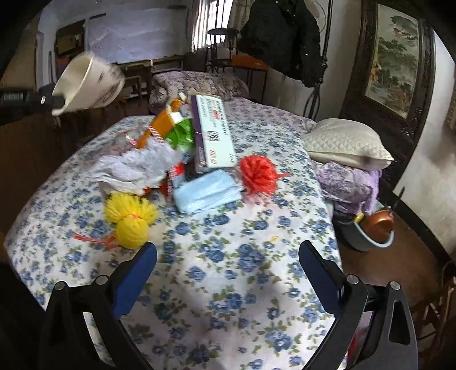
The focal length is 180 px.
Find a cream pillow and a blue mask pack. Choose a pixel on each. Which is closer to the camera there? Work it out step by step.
Cream pillow: at (344, 141), depth ~ 46.0 cm
Blue mask pack: at (214, 189), depth ~ 17.3 cm
Comparison: 17.3 < 46.0
Closer: blue mask pack
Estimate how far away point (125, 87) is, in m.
2.392
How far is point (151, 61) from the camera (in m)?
1.375
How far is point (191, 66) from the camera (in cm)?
254.7
